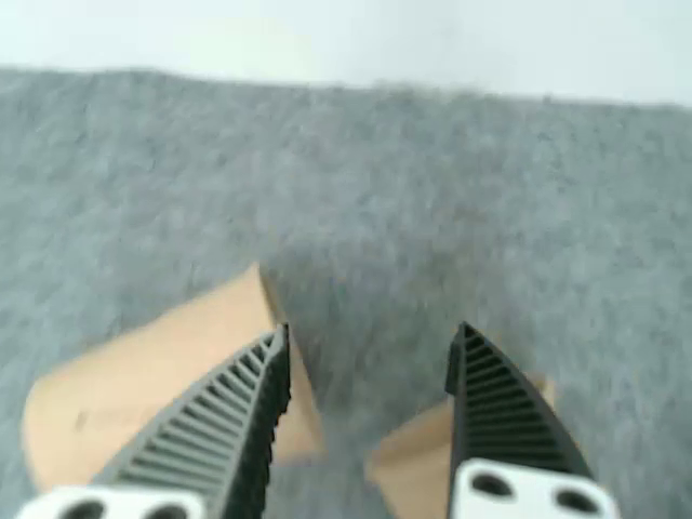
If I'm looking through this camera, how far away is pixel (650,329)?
22.7 cm
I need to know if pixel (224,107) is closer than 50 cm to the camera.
yes
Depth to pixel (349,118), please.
25.1 cm
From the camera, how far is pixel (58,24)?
25.6 cm
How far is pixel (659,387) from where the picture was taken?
21.9 cm
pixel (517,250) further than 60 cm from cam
no
